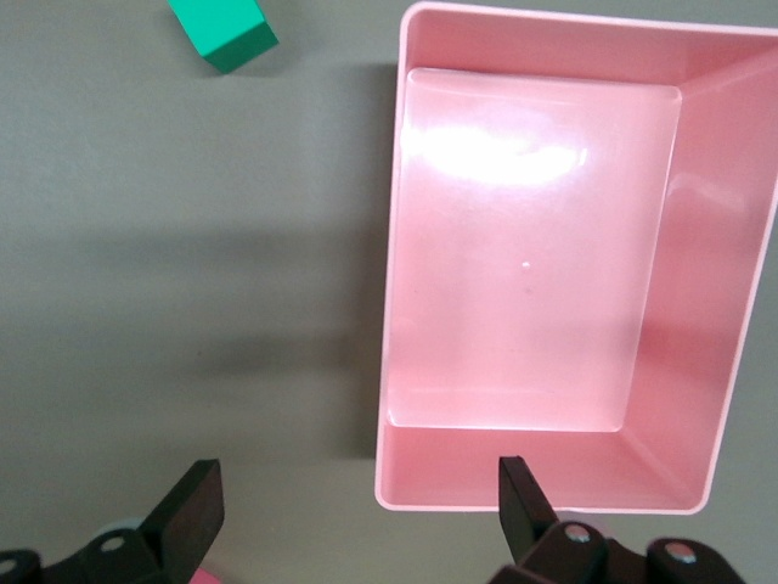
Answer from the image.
Prompt: Break down the path from the hand to the green cube into its three gripper-frame parts.
A) right by 93 mm, down by 211 mm and forward by 162 mm
B) right by 93 mm, up by 211 mm and forward by 162 mm
C) left by 93 mm, up by 211 mm and forward by 162 mm
D) left by 93 mm, down by 211 mm and forward by 162 mm
Response: C) left by 93 mm, up by 211 mm and forward by 162 mm

Prompt: sideways offset the pink bin at (x=585, y=194) vs gripper
A) right by 170 mm
B) left by 170 mm
Response: A) right by 170 mm

Prompt: gripper pushed 500 mm where it points... still short of the pink bin at (x=585, y=194)?
A) Yes
B) No
Response: B) No

